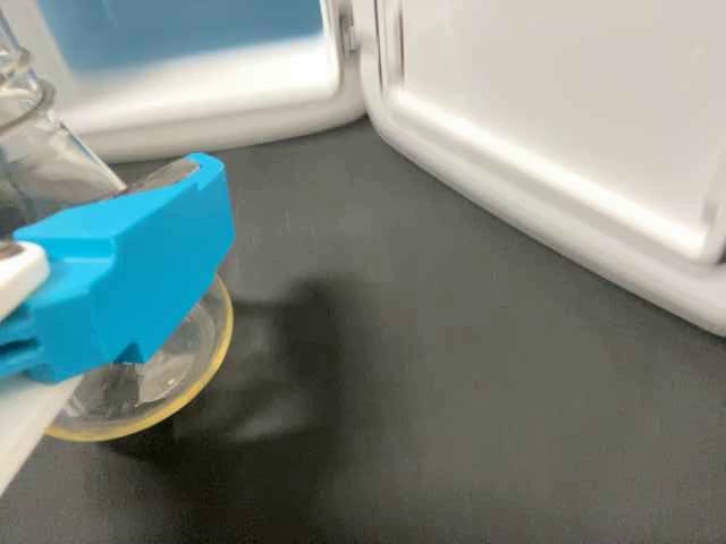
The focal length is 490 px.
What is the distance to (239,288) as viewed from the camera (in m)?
0.257

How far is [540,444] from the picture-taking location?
0.181 meters

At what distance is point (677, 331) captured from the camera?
208 mm

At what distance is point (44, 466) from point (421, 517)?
14.9 cm

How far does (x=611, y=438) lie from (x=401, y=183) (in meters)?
0.183

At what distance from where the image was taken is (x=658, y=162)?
7.31 inches

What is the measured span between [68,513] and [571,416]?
0.621 feet

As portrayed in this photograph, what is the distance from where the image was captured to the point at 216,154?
35.7cm

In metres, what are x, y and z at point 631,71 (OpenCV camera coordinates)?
(0.097, -0.071, 0.177)

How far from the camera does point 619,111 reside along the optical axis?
188 millimetres

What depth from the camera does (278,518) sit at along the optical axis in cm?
17.3

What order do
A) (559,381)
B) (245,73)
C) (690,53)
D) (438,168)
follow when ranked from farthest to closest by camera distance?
(245,73) → (438,168) → (559,381) → (690,53)

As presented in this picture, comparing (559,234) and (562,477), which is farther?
(559,234)

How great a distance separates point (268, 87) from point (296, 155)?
2.33 inches

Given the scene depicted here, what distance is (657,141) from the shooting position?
0.597 ft

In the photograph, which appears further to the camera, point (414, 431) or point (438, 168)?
point (438, 168)

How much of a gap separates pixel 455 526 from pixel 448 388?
0.052m

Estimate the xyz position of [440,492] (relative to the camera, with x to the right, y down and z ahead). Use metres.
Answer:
(0.029, 0.076, 0.173)

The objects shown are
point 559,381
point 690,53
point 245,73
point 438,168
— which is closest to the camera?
point 690,53

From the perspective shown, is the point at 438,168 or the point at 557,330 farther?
the point at 438,168

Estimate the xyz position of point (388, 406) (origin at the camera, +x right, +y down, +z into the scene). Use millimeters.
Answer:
(12, 54, 199)

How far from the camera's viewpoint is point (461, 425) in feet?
0.621

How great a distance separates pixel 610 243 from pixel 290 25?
12.53 inches
